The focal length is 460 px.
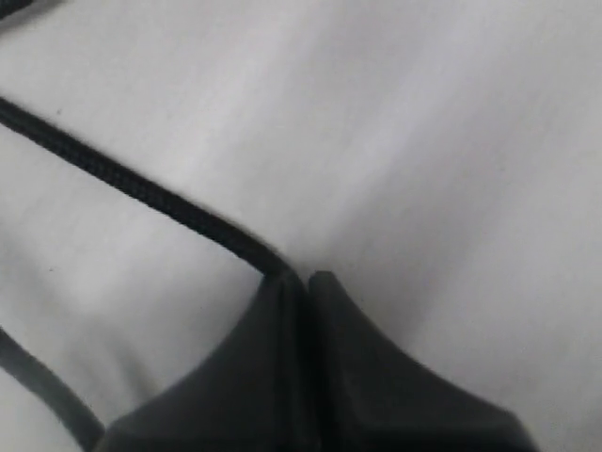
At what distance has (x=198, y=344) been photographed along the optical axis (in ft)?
0.424

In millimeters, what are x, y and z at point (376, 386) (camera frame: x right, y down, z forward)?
(11, 25, 65)

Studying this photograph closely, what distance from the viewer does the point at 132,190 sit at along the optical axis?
129 millimetres

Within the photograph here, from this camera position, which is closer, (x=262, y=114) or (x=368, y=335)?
(x=368, y=335)

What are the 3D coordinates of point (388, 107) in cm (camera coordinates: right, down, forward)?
(2.4, -2.6, 12.5)

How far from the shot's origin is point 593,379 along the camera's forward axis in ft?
0.401

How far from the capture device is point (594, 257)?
0.122 meters

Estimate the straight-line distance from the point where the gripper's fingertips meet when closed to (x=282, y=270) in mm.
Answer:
17

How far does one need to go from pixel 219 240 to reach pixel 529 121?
0.088m

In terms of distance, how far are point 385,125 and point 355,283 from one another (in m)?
0.044

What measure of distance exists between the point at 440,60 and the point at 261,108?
5.0cm

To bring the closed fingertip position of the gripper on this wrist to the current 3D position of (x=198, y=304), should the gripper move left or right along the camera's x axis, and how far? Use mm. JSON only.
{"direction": "left", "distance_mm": 30}

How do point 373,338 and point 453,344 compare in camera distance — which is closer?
point 373,338

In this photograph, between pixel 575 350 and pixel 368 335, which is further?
pixel 575 350

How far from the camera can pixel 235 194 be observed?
12.8 centimetres

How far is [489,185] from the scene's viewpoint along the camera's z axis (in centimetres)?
12.4

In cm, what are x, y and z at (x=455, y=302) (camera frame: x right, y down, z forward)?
(4.2, 2.6, 12.5)

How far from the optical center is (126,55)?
0.423 ft

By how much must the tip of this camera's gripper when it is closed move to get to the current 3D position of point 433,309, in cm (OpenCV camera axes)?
(3.4, -0.4, 0.5)

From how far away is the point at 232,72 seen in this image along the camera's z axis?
0.127 metres

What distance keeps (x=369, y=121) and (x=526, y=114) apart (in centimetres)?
4.1

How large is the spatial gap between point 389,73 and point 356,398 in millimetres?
90

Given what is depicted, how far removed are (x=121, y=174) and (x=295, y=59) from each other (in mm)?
57

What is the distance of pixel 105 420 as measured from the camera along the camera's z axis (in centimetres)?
13.1

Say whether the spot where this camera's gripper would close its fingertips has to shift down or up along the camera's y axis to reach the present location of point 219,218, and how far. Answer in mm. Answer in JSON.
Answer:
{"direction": "up", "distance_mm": 28}
